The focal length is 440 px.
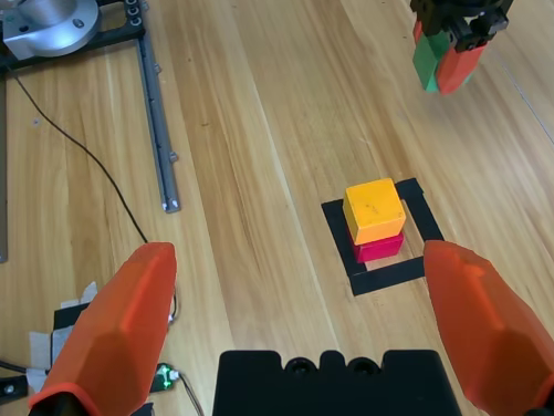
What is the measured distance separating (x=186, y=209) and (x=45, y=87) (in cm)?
26.5

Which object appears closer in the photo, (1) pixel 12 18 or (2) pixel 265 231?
(2) pixel 265 231

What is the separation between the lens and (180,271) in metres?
0.427

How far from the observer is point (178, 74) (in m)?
0.543

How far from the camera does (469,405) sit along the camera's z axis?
0.340 metres

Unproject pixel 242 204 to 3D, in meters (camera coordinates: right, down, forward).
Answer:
(-0.036, -0.004, 0.454)

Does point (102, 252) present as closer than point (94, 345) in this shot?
No

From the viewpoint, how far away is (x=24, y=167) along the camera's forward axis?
1.640ft

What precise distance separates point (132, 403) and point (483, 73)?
0.527 metres

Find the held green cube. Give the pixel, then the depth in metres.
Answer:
(429, 60), 0.373 metres

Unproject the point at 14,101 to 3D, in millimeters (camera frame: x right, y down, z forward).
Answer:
(-326, -132, 546)

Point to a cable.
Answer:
(100, 164)

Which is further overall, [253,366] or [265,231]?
[265,231]

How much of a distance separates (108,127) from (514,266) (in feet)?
1.511

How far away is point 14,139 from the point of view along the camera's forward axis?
1.703 ft

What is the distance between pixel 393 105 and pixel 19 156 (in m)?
0.435

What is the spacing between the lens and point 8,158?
508mm

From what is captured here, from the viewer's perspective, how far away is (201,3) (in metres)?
0.596

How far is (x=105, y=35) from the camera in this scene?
21.59 inches
